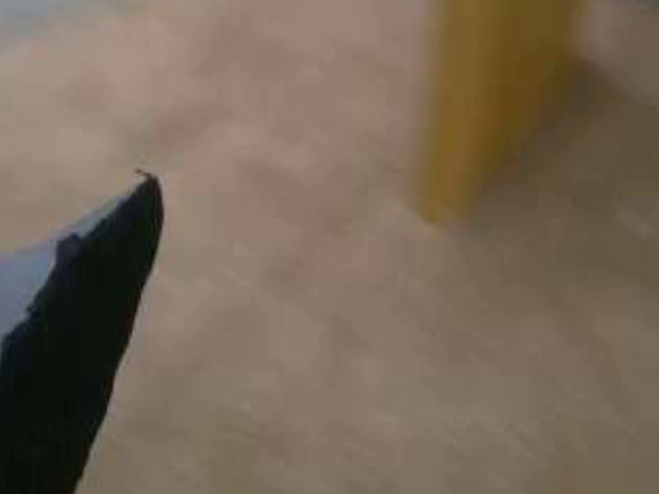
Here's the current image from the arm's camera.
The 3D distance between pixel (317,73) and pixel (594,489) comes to 51 cm.
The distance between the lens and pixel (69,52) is 86 cm.
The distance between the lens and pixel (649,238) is 66 cm.
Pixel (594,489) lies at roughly 48 cm from the camera.
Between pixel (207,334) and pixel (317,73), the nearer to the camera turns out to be pixel (207,334).
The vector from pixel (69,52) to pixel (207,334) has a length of 44 cm.
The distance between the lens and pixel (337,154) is 74 cm.
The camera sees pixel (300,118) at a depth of 78 cm.
